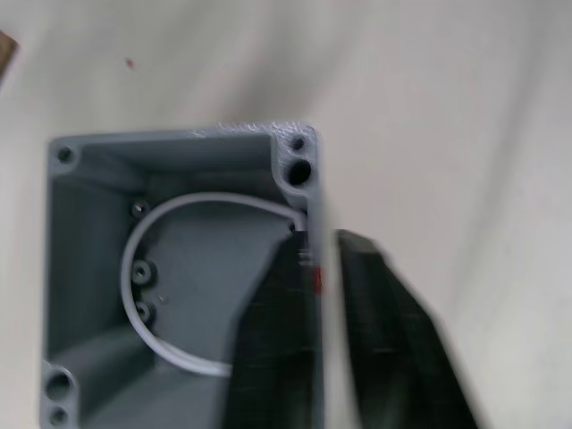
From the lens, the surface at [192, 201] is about 12.1 centimetres away.
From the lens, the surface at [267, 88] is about 13.3 centimetres away.
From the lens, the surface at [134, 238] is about 12.5 centimetres away.
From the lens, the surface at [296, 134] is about 8.8 centimetres away.
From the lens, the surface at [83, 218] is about 10.8 centimetres away.
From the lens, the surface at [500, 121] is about 12.2 centimetres away.
